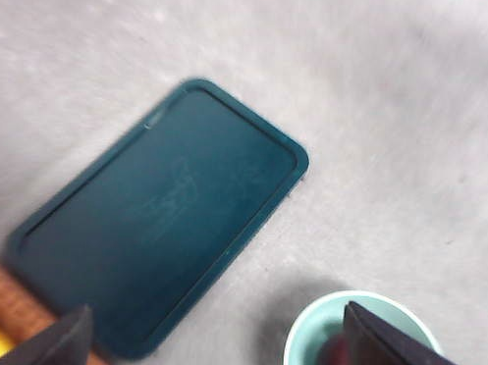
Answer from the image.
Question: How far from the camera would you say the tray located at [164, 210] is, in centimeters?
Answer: 41.7

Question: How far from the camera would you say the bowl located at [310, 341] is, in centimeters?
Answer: 37.5

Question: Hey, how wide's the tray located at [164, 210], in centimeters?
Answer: 16.6

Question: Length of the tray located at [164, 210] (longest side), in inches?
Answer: 10.5

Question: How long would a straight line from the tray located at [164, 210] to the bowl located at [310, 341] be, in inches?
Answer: 6.9

